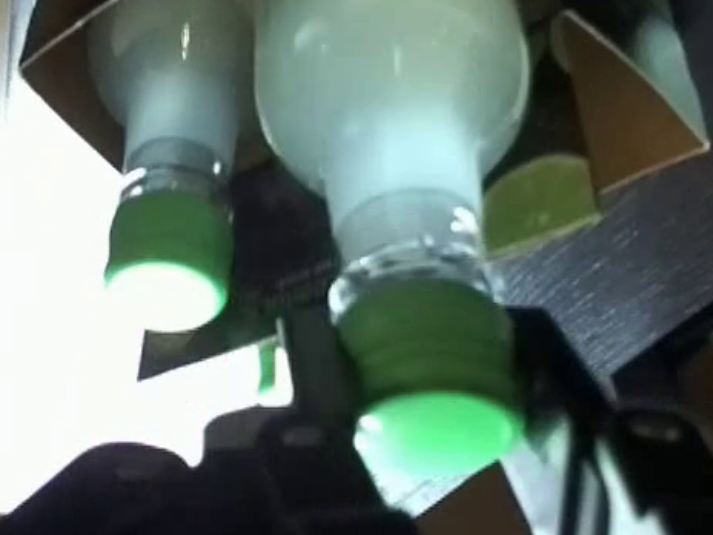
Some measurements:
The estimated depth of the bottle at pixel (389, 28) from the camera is 19.1 cm.
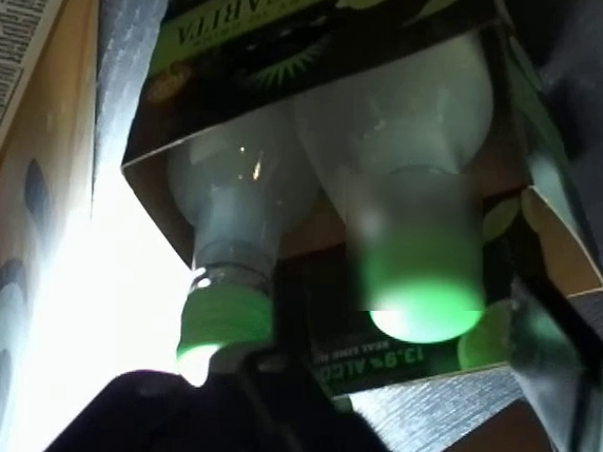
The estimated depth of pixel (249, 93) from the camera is 20.6 cm.
